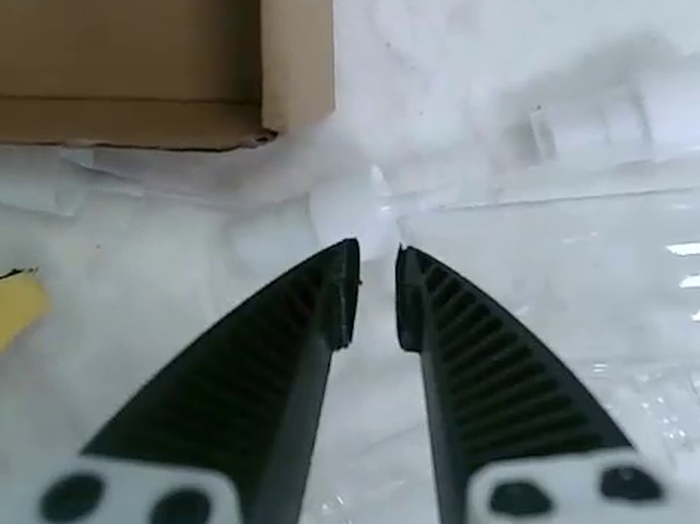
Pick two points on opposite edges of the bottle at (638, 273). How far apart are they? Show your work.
Physical span ≈ 5.0 cm
Edge pixels: (632, 195), (647, 367)
Apparent span = √((647 − 632)² + (367 − 195)²) = 173 px
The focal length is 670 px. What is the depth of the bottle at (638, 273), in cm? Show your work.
Distance = focal length × physical span ÷ apparent span = 670 × 5.0 ÷ 173 = 19.4 cm
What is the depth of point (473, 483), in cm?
7.9
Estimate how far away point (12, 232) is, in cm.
19.6
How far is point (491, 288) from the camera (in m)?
0.19
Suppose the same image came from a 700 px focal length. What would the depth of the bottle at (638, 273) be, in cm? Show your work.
Distance = focal length × physical span ÷ apparent span = 700 × 5.0 ÷ 173 = 20.2 cm
